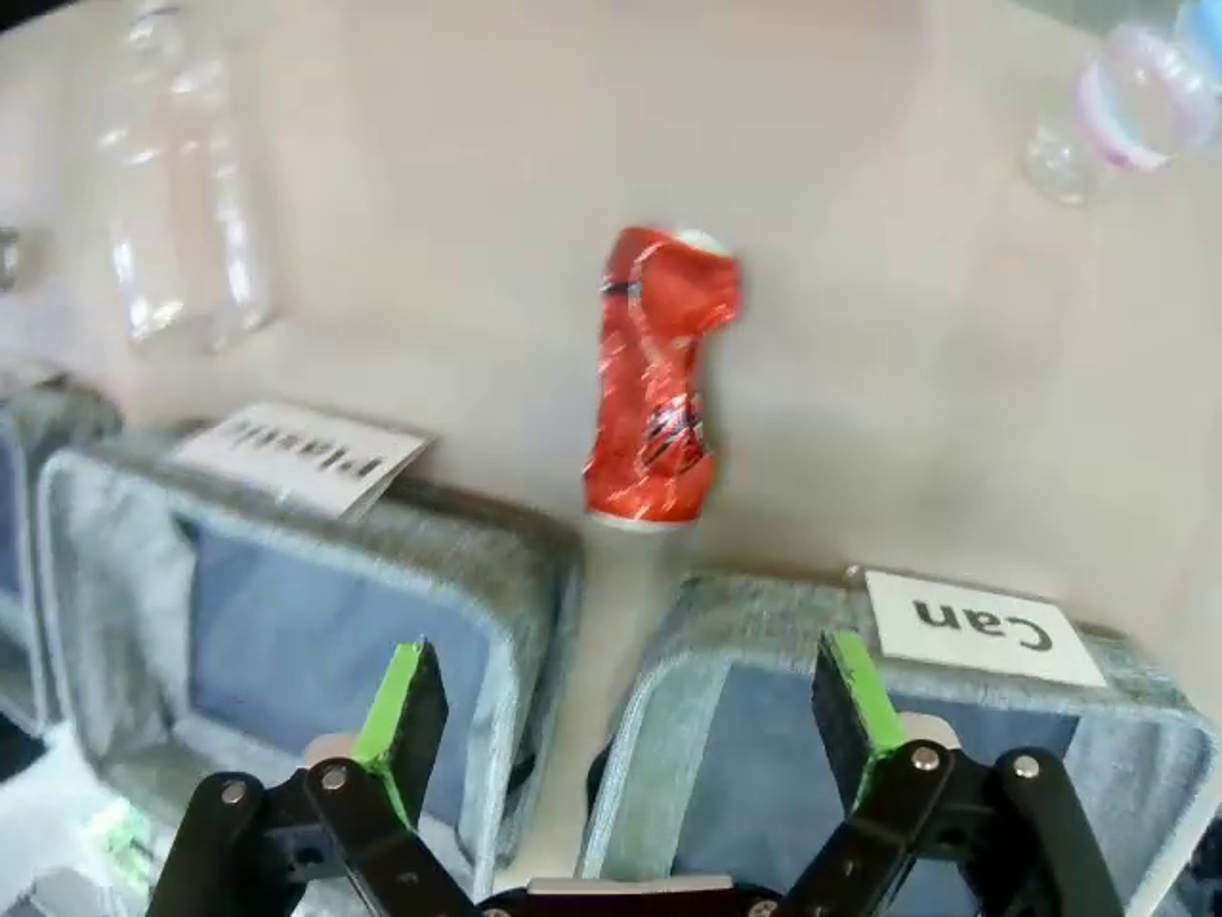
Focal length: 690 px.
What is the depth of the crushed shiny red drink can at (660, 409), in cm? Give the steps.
Physical size ≈ 12.2 cm
Edge pixels: (649, 525), (677, 232)
Size in the image = √((677 − 649)² + (525 − 232)²) = 294 px
Distance = focal length × physical size / size in the image = 690 × 12.2 / 294 = 28.6 cm
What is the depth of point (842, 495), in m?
0.314
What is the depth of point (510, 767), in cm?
27.6
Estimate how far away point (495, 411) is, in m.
0.339
